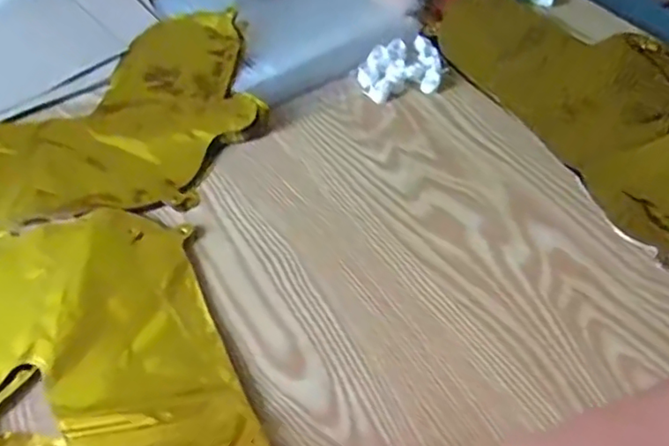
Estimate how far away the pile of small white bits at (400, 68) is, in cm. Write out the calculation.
Edge pixels: (356, 77), (443, 60)
True size ≈ 8.9 cm
Size in pixels = sqrt((443 - 356)^2 + (77 - 60)^2) = 89 px
Focal length ≈ 590 px
Depth = focal length * true size / size in pixels = 590 * 8.9 / 89 = 59.0 cm
